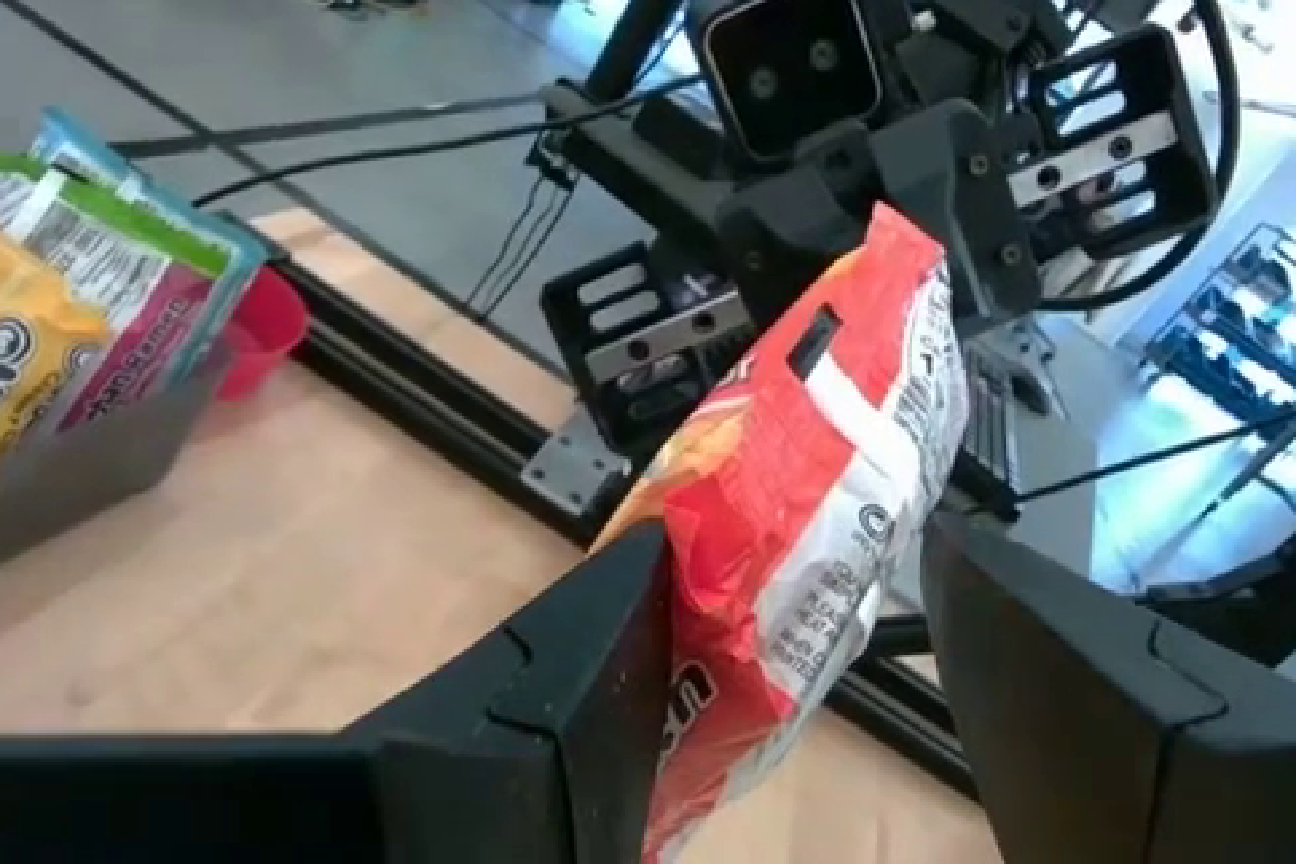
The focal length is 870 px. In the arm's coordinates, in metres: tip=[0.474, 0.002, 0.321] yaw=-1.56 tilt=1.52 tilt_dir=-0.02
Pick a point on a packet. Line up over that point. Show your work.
Packet: at (784, 543)
Going straight down, the gripper lands at: (792, 541)
Error right in the image ≈ -0.001 m
Error up in the image ≈ -0.002 m
Image right, in the arm's axes = (cos(yaw), sin(yaw)) = (cos(-1.56), sin(-1.56)) = (0.011, -1.000)
Image up, in the arm's axes = (-sin(yaw), cos(yaw)) = (1.000, 0.011)
Move = error right × image right + error up × image up = -0.001 × (0.011, -1.000) + (-0.002) × (1.000, 0.011) = (-0.002, 0.001) m
New position = tip + move = (0.474, 0.002) + (-0.002, 0.001) = (0.472, 0.003) m
Distance to move = √((-0.002)² + 0.001²) = 0.002 m
Lined up already (within 0.02 m)? 0.002 < 0.02, so yes
